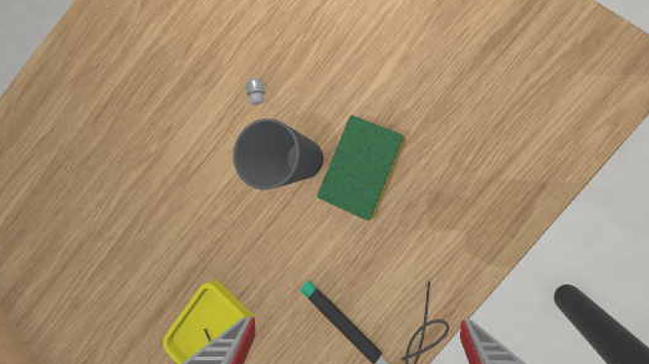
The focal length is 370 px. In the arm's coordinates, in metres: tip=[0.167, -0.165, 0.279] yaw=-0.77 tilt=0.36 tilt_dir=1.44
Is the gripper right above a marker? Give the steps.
Marker: at (346, 327)
Spot straight below the gripper: (416, 228)
Error right in the picture ≈ -0.080 m
Error up in the picture ≈ -0.115 m
Picture right, in the arm's axes = (cos(yaw), sin(yaw)) = (cos(-0.77), sin(-0.77)) = (0.718, -0.696)
Picture up, in the arm's axes = (-sin(yaw), cos(yaw)) = (0.696, 0.718)
Move = error right × picture right + error up × picture up = -0.080 × (0.718, -0.696) + (-0.115) × (0.696, 0.718) = (-0.137, -0.027) m
New position = tip + move = (0.167, -0.165) + (-0.137, -0.027) = (0.030, -0.192) m
Length of the move = √((-0.137)² + (-0.027)²) = 0.140 m
Lined up (within 0.02 m)? 0.140 ≥ 0.02, so no
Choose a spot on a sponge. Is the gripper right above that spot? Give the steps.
Sponge: at (362, 168)
Spot straight below the gripper: (416, 228)
Error right in the picture ≈ -0.060 m
Error up in the picture ≈ 0.072 m
Picture right, in the arm's axes = (cos(yaw), sin(yaw)) = (cos(-0.77), sin(-0.77)) = (0.718, -0.696)
Picture up, in the arm's axes = (-sin(yaw), cos(yaw)) = (0.696, 0.718)
Move = error right × picture right + error up × picture up = -0.060 × (0.718, -0.696) + 0.072 × (0.696, 0.718) = (0.007, 0.093) m
New position = tip + move = (0.167, -0.165) + (0.007, 0.093) = (0.174, -0.072) m
Length of the move = √(0.007² + 0.093²) = 0.093 m
Lined up (within 0.02 m)? 0.093 ≥ 0.02, so no
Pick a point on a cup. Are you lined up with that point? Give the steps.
Cup: at (275, 155)
Spot straight below the gripper: (416, 228)
Error right in the picture ≈ -0.171 m
Error up in the picture ≈ 0.086 m
Picture right, in the arm's axes = (cos(yaw), sin(yaw)) = (cos(-0.77), sin(-0.77)) = (0.718, -0.696)
Picture up, in the arm's axes = (-sin(yaw), cos(yaw)) = (0.696, 0.718)
Move = error right × picture right + error up × picture up = -0.171 × (0.718, -0.696) + 0.086 × (0.696, 0.718) = (-0.063, 0.181) m
New position = tip + move = (0.167, -0.165) + (-0.063, 0.181) = (0.104, 0.016) m
Length of the move = √((-0.063)² + 0.181²) = 0.192 m
Lined up (within 0.02 m)? 0.192 ≥ 0.02, so no
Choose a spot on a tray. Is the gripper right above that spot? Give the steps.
Tray: at (200, 316)
Spot straight below the gripper: (416, 228)
Error right in the picture ≈ -0.283 m
Error up in the picture ≈ -0.125 m
Picture right, in the arm's axes = (cos(yaw), sin(yaw)) = (cos(-0.77), sin(-0.77)) = (0.718, -0.696)
Picture up, in the arm's axes = (-sin(yaw), cos(yaw)) = (0.696, 0.718)
Move = error right × picture right + error up × picture up = -0.283 × (0.718, -0.696) + (-0.125) × (0.696, 0.718) = (-0.290, 0.107) m
New position = tip + move = (0.167, -0.165) + (-0.290, 0.107) = (-0.123, -0.058) m
Length of the move = √((-0.290)² + 0.107²) = 0.309 m
Lined up (within 0.02 m)? 0.309 ≥ 0.02, so no
